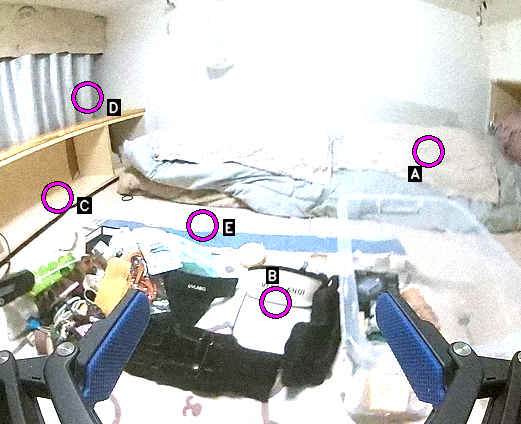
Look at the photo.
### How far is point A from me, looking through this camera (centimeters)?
Approx. 87.8 cm.

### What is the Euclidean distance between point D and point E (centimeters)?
Approx. 112.3 cm.

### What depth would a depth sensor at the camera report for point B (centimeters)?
Approx. 46.1 cm.

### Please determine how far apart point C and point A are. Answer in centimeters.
Approx. 155.4 cm.

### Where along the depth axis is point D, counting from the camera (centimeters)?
Approx. 119.5 cm.

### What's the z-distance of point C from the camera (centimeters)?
Approx. 93.1 cm.

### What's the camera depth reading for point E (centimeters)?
Approx. 83.3 cm.

